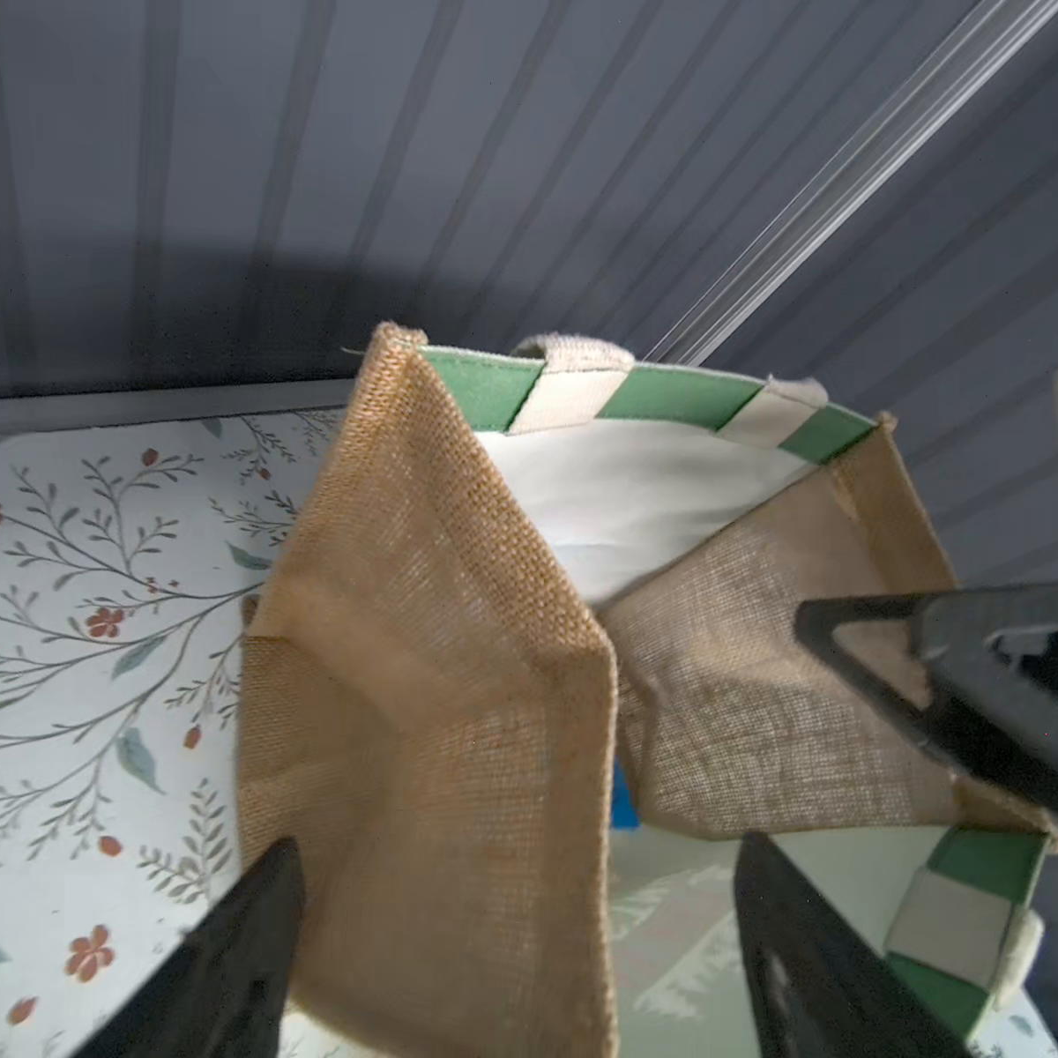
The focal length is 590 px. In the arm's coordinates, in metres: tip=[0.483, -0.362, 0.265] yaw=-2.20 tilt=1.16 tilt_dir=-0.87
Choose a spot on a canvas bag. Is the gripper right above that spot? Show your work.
Canvas bag: pixel (430, 655)
Spot straight below the gripper: (253, 944)
Error right in the image ≈ 0.012 m
Error up in the image ≈ 0.067 m
Image right, in the arm's axes = (cos(yaw), sin(yaw)) = (cos(-2.20), sin(-2.20)) = (-0.589, -0.808)
Image up, in the arm's axes = (-sin(yaw), cos(yaw)) = (0.808, -0.589)
Move = error right × image right + error up × image up = 0.012 × (-0.589, -0.808) + 0.067 × (0.808, -0.589) = (0.047, -0.049) m
New position = tip + move = (0.483, -0.362) + (0.047, -0.049) = (0.530, -0.411) m
Length of the move = √(0.047² + (-0.049)²) = 0.068 m
Lined up (within 0.02 m)? 0.068 ≥ 0.02, so no
